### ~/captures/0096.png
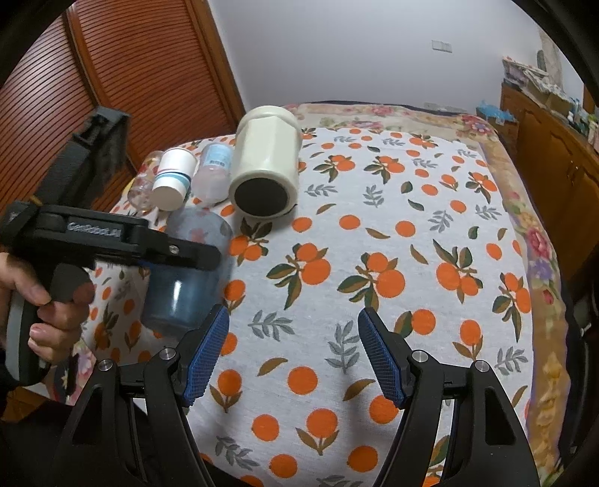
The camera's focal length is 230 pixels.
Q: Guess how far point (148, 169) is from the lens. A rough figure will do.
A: roughly 32 centimetres
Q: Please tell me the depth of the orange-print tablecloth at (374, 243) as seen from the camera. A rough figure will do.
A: roughly 20 centimetres
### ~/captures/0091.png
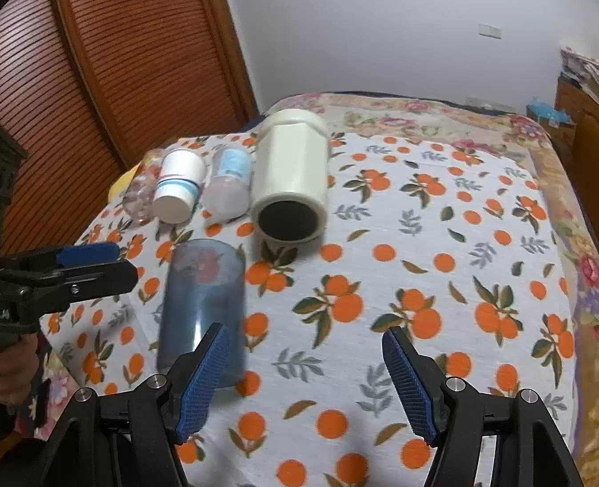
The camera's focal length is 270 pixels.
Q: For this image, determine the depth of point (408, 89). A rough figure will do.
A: roughly 175 centimetres
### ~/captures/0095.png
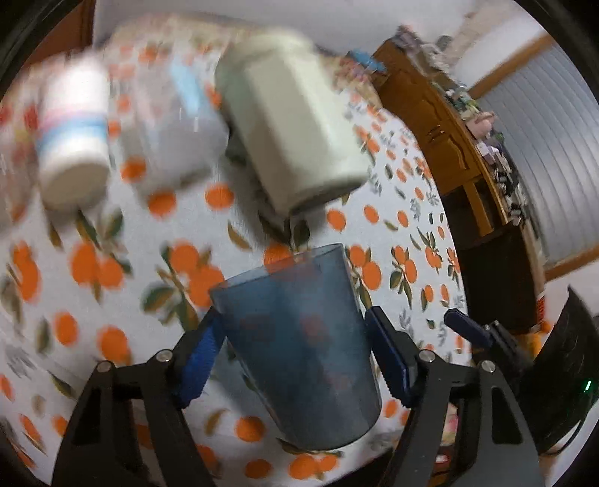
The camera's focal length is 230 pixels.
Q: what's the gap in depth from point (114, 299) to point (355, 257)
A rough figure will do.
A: roughly 10 centimetres
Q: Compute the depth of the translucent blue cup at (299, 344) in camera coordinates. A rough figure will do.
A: roughly 8 centimetres
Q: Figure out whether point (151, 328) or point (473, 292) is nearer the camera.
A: point (151, 328)
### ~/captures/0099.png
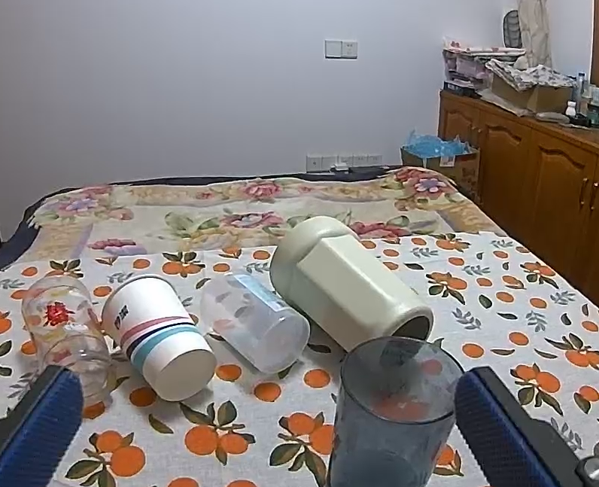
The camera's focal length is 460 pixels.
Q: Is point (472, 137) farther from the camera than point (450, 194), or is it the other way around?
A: point (472, 137)
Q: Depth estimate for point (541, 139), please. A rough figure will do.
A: roughly 167 centimetres
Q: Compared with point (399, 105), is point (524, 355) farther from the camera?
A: no
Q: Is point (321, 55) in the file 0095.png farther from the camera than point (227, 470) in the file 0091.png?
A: yes
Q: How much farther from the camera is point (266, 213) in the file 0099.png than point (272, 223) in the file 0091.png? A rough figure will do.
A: 111 centimetres
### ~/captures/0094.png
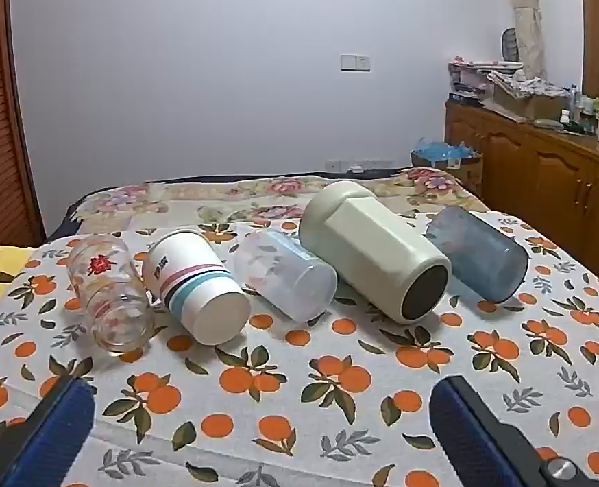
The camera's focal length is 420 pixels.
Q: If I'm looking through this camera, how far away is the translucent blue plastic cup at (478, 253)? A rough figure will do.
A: roughly 38 centimetres
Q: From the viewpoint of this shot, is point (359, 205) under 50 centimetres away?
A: yes
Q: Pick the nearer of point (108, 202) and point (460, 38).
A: point (108, 202)
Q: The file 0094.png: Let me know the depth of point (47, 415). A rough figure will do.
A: roughly 8 centimetres
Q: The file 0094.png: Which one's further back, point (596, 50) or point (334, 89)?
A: point (334, 89)
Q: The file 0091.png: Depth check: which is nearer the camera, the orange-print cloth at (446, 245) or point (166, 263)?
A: the orange-print cloth at (446, 245)
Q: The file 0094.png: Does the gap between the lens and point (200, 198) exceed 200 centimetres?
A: no
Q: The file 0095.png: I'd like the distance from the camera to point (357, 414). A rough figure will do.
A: roughly 9 centimetres
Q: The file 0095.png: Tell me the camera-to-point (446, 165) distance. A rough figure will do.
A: roughly 111 centimetres
